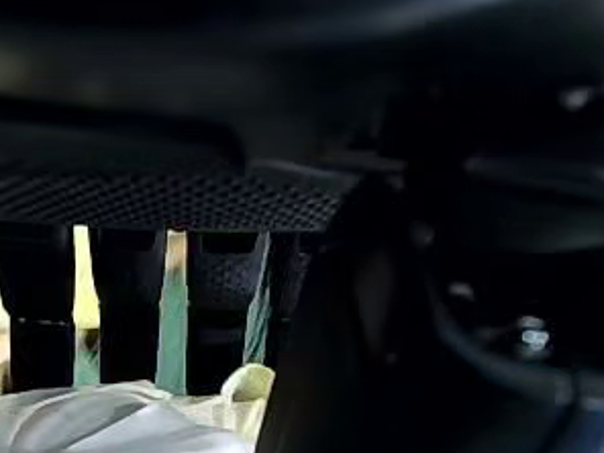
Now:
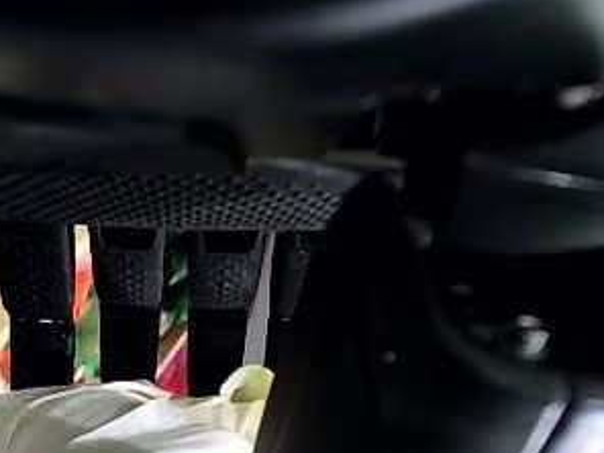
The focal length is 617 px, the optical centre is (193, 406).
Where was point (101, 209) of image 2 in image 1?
on the gripper
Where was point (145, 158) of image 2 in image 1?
on the gripper
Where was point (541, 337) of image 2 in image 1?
on the gripper
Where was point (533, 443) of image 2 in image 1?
on the gripper
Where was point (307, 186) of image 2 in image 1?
on the gripper
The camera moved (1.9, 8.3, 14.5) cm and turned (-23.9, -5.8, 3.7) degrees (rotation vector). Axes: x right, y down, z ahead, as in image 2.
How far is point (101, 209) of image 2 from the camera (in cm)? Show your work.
Match in image 1: it moves with the camera, so can't triangulate
Depth: about 8.7 cm
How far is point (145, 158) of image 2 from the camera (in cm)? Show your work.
Match in image 1: it moves with the camera, so can't triangulate
Depth: about 6.0 cm
